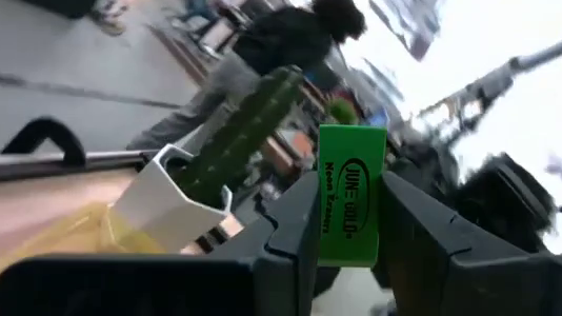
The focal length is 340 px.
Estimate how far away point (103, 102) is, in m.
2.444
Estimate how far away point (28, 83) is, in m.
1.974
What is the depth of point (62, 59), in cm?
245.9
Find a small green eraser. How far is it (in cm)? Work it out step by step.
Location: (352, 149)
Opposite edges: (347, 265), (353, 125)
Apparent size = sqrt((353 - 347)**2 + (265 - 125)**2) = 140 px
Actual size ~ 4.2 cm
Depth = focal length * actual size / apparent size = 340 * 4.2 / 140 = 10.2 cm
